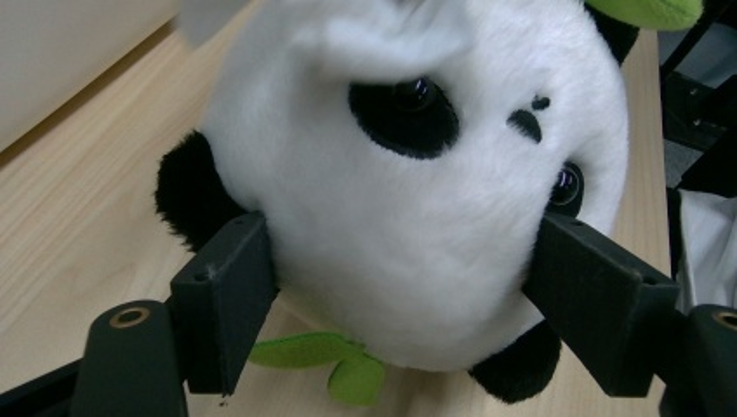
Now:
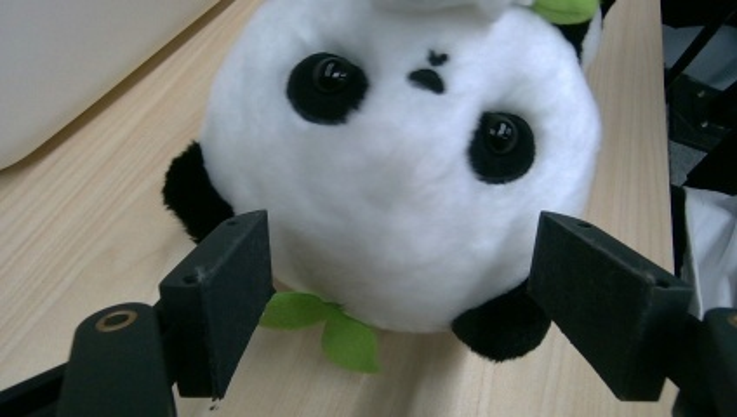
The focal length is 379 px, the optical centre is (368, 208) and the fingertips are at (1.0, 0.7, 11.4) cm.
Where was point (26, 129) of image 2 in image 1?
out of view
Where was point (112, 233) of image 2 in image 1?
[74, 250]
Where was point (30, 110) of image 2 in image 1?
out of view
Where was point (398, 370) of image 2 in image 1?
[393, 398]
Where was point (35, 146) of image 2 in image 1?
out of view
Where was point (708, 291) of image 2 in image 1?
[704, 298]
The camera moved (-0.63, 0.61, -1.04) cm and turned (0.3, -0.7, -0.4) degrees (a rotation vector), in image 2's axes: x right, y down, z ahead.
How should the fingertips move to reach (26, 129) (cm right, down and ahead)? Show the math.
Match in image 1: out of view, so can't triangulate
Estimated depth ≈ 16.9 cm
Right of the camera ≈ -15.4 cm
Down from the camera ≈ -3.6 cm
Offset = (right, down, depth) - fingertips = (-15.4, -3.6, 16.9) - (1.0, 0.7, 11.4) = (-16.4, -4.3, 5.5) cm
If I closed now, would that point be between the fingertips? no
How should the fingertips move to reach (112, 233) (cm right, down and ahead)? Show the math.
Match in image 1: (74, 250)
Lens distortion: small
Corrected for the turn = (74, 250) rotated by (-0.3, 0.7, 0.4) degrees = (81, 250)
Parallax in x = 81 - 112 = -31 px
Pixels from centre = 81 - 368 = -287 px
Depth = (focal length × move right - pixels from centre × move ahead) / parallax = (379 × (-0.63) - (-287) × (-1.04)) / (-31) = (-238.77 - 298.48) / (-31) = -537.25 / (-31) = 17.3 cm
Right of the camera = (x - centre x) × depth / focal length = (112 - 368) × 17.3 / 379 = -11.7 cm
Down from the camera = (y - centre y) × depth / focal length = (233 - 208) × 17.3 / 379 = 1.1 cm
Offset = (right, down, depth) - fingertips = (-11.7, 1.1, 17.3) - (1.0, 0.7, 11.4) = (-12.7, 0.4, 5.9) cm
If I closed now, would that point be between the fingertips? no
